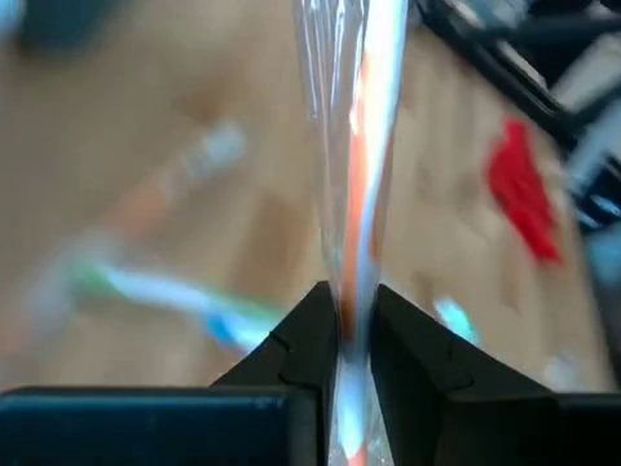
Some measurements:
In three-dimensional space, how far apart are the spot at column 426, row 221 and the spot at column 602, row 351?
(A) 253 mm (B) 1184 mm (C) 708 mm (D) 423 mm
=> A
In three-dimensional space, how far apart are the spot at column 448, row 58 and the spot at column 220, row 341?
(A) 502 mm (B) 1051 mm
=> A
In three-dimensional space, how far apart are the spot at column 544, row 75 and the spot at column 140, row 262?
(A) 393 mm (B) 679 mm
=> B
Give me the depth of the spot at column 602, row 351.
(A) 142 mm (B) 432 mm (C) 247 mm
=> B
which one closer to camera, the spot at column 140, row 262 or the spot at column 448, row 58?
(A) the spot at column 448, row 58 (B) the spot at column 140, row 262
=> B
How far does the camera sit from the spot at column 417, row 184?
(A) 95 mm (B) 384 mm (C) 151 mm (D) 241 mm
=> B
